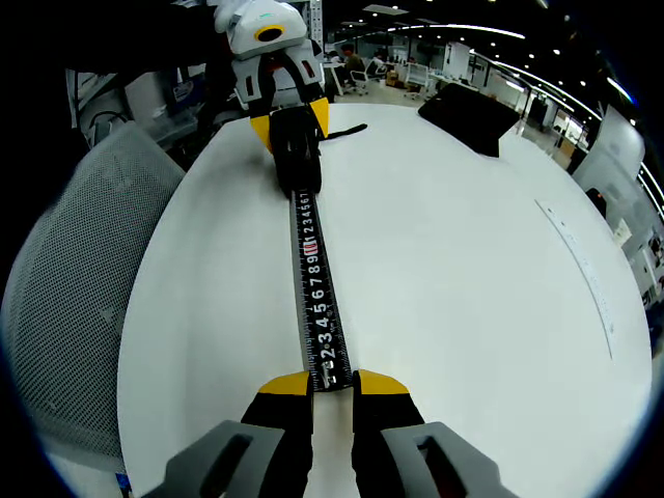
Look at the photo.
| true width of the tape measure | 0.025 meters. |
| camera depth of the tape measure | 0.126 meters. |
